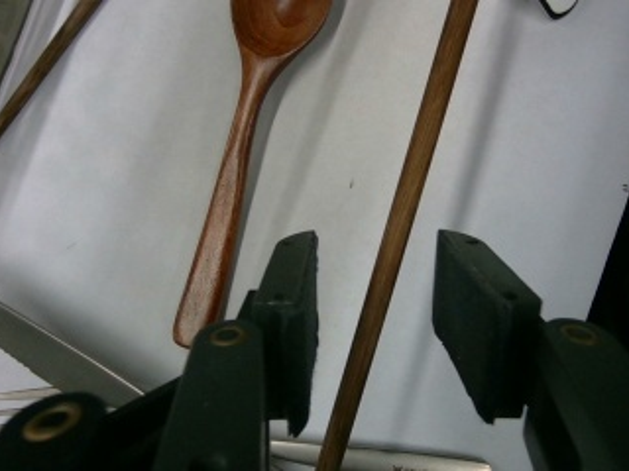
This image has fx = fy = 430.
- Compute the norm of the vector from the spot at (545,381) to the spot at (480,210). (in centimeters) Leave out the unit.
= 10.8
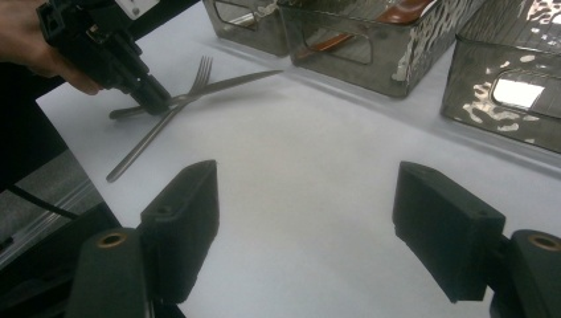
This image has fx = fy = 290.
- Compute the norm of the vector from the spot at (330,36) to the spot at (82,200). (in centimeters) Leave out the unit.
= 128.7
